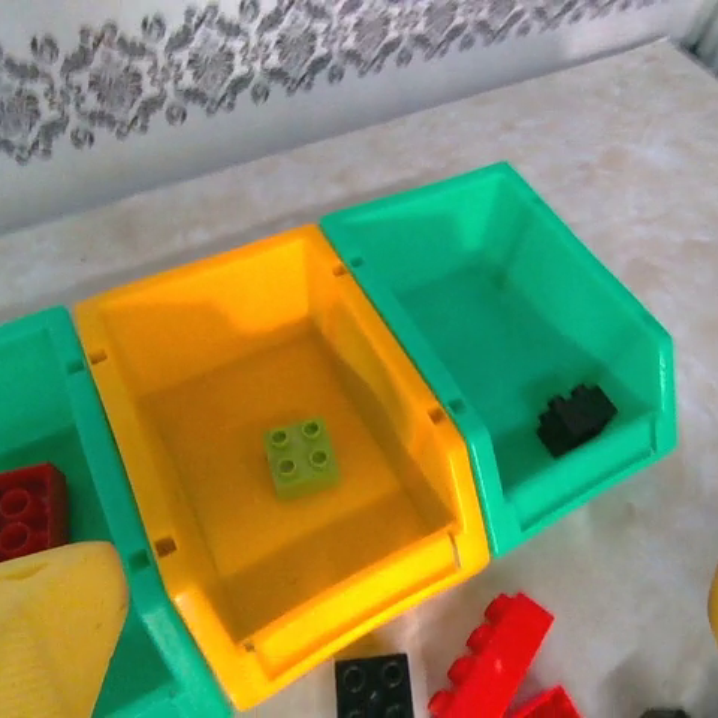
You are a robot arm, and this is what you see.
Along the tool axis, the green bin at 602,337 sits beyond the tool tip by 220 millimeters.
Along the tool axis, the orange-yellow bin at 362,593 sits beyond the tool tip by 105 millimeters.
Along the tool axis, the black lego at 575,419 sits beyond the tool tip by 195 millimeters.
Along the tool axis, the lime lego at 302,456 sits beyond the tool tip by 169 millimeters.
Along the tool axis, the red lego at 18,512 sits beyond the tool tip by 139 millimeters.
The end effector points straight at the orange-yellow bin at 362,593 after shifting 22 millimeters left and 118 millimeters down.
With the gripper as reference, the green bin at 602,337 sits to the right.
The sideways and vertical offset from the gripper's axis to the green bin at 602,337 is 99 millimeters right and 53 millimeters down.
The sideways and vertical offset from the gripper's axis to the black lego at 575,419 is 83 millimeters right and 89 millimeters down.
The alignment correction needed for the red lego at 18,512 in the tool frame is 182 millimeters left and 106 millimeters down.
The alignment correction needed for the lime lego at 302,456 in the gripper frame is 55 millimeters left and 95 millimeters down.
